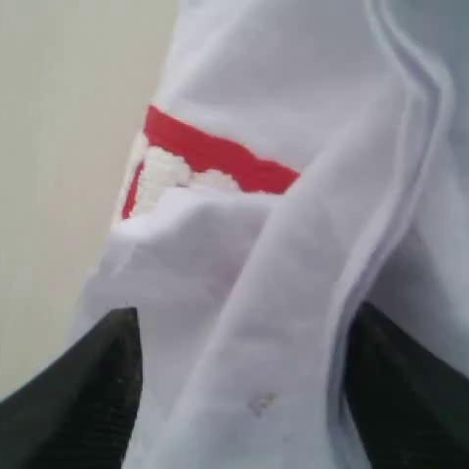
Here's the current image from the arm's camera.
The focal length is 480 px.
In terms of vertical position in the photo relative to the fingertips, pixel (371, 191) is further up.
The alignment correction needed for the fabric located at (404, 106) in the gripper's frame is 4.5 cm right and 5.3 cm up.
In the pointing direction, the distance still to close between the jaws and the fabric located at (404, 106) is 3.3 cm.
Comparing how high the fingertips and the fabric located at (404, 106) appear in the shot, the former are lower.
